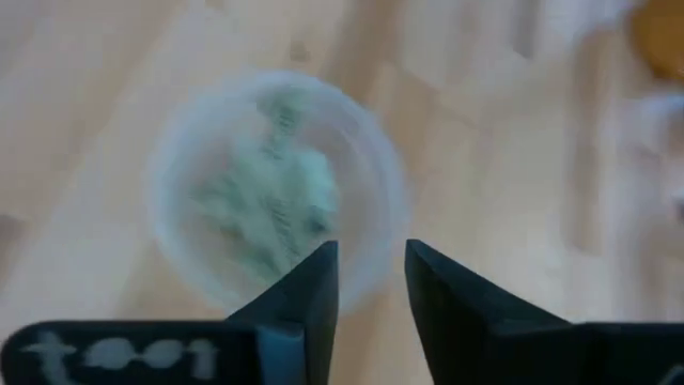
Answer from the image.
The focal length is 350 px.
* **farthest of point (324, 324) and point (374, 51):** point (374, 51)
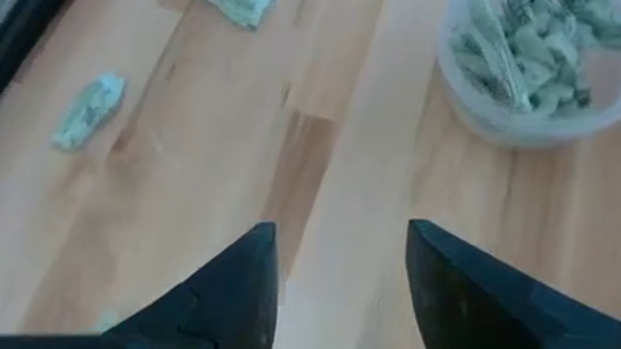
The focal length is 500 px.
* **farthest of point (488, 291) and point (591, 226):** point (591, 226)
